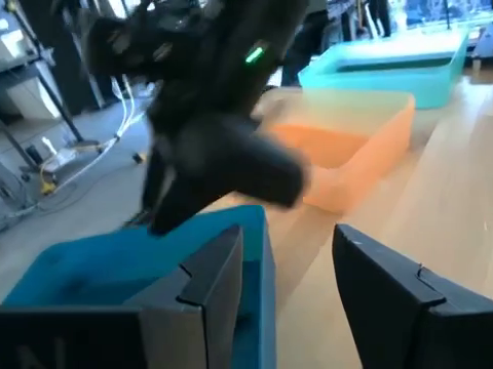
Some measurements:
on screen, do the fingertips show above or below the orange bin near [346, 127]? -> In the camera image, the fingertips are below the orange bin near [346, 127].
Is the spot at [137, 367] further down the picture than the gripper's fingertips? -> Yes.
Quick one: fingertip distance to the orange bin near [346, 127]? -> It measures 0.447 meters.
